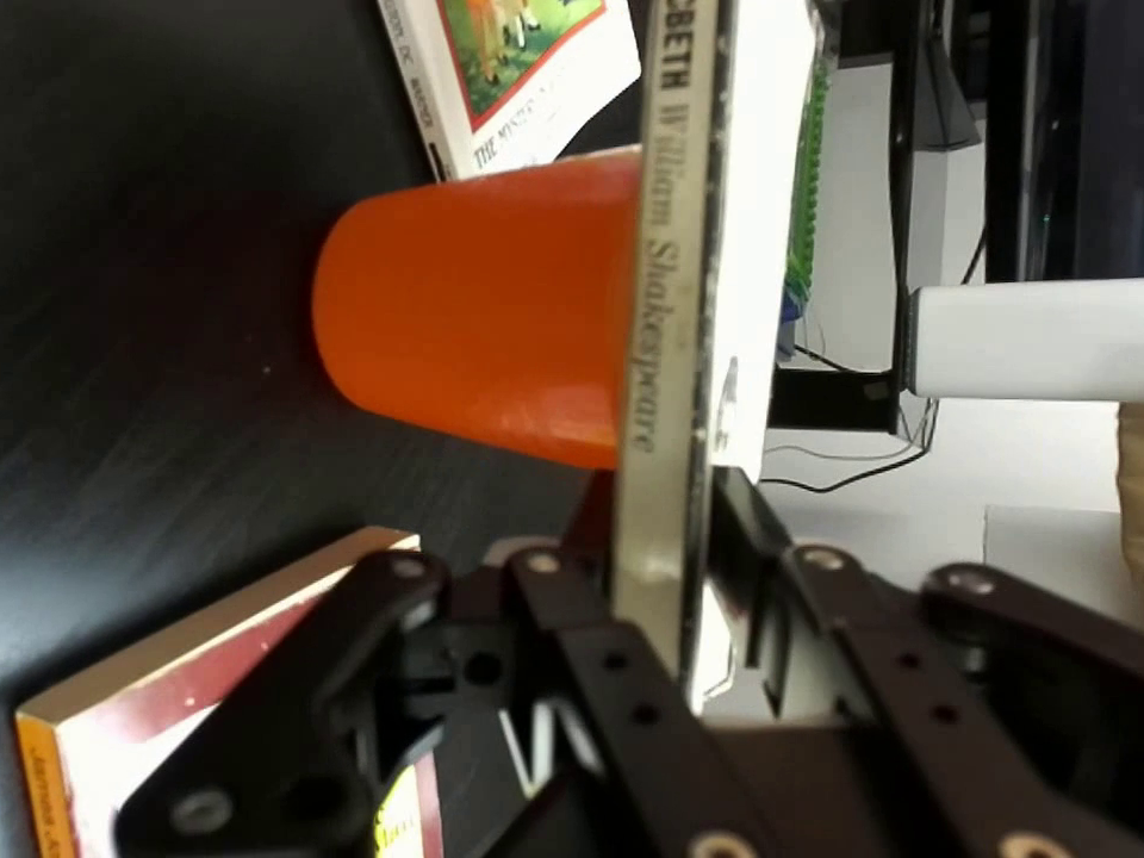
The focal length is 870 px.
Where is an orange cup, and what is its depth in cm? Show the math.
Pixel: (476, 269)
Edge pixels: (461, 436), (481, 177)
Span in pixels = sqrt((481 - 461)**2 + (436 - 177)**2) = 260 px
Real span ~ 6.0 cm
Distance from the camera = focal length * real span / span in pixels = 870 * 6.0 / 260 = 20.1 cm
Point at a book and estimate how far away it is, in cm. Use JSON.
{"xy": [514, 63], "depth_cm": 27.8}
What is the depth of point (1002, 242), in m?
0.911
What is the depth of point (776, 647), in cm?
11.6
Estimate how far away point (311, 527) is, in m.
0.223
